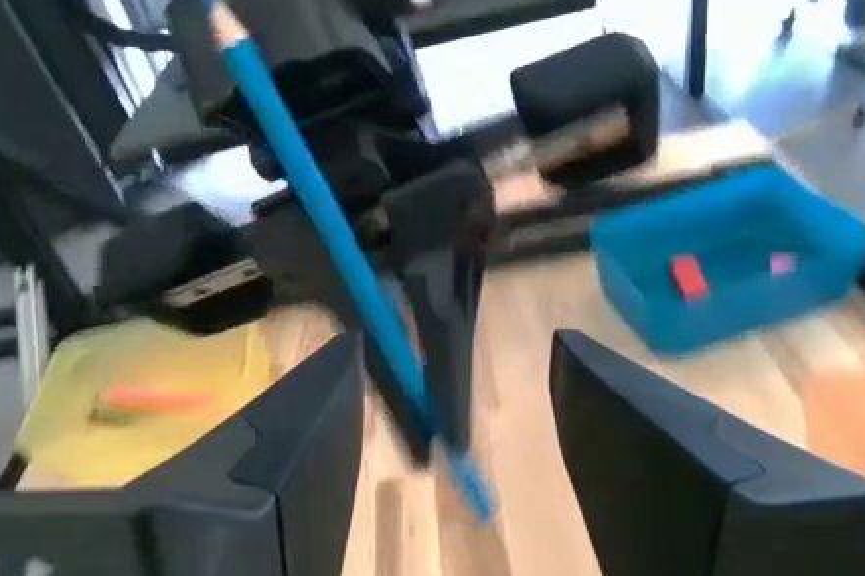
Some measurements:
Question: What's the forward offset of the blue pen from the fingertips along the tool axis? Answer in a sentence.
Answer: Moving straight along its axis, the tool tip reaches the level of the blue pen after 0.056 metres.

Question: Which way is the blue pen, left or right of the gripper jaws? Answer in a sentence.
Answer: Horizontally, the blue pen is offset from the gripper to the left.

